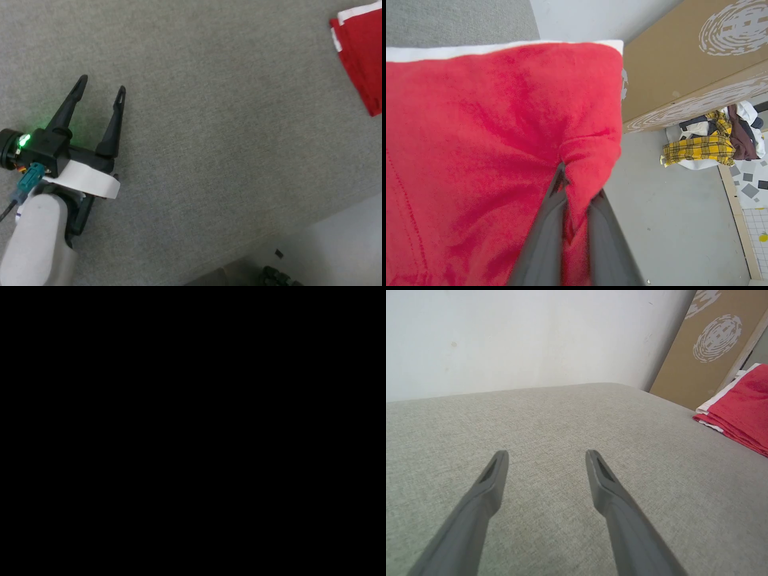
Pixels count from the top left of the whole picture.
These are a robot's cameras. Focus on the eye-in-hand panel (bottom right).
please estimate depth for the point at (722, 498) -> 19.7 cm
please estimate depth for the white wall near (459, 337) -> 34.5 cm
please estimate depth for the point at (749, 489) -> 22.7 cm
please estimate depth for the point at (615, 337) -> 67.9 cm
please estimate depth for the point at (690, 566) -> 12.7 cm
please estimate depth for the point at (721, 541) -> 15.2 cm
